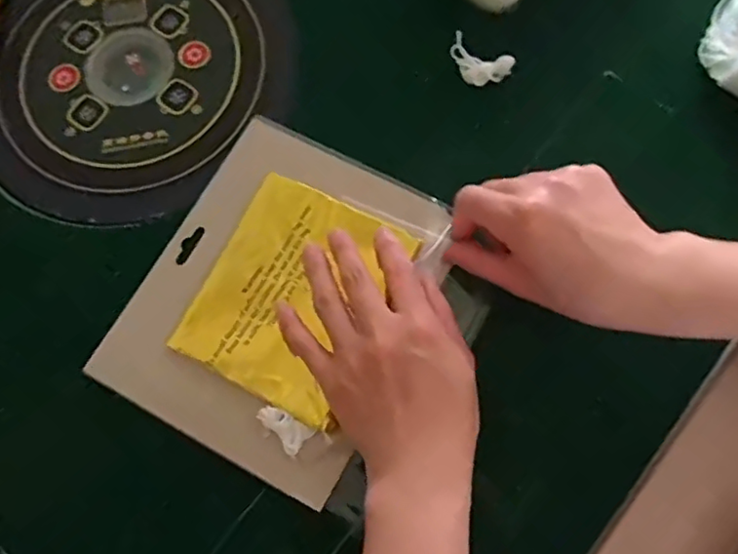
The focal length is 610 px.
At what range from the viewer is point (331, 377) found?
1.083 ft

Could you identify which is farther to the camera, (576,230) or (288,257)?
(288,257)

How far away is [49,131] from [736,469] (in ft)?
1.565

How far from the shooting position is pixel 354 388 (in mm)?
321

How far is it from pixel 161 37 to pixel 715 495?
0.462m

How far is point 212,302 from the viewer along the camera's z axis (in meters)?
0.370

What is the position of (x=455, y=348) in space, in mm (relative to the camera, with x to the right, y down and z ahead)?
(45, 38, 321)

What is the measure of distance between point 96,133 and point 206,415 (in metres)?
0.211

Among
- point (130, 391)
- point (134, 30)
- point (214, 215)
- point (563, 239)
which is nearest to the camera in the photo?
point (563, 239)

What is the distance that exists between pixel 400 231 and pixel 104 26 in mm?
269

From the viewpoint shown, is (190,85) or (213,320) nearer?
(213,320)

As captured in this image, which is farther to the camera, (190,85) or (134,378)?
(190,85)

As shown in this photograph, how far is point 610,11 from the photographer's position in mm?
442

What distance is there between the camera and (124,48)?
44.4cm

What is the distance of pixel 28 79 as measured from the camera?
1.418 ft

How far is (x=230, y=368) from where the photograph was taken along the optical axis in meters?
0.356

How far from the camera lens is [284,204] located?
15.27 inches

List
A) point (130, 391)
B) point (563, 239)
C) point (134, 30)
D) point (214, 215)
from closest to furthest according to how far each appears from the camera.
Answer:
point (563, 239)
point (130, 391)
point (214, 215)
point (134, 30)

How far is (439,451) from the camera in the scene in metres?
0.304

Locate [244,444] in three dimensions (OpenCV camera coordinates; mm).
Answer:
(-71, 95, 349)

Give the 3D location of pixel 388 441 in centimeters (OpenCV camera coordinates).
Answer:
(1.0, 8.3, 30.8)

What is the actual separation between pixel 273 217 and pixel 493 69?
17.6 cm

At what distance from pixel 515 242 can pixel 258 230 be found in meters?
0.161
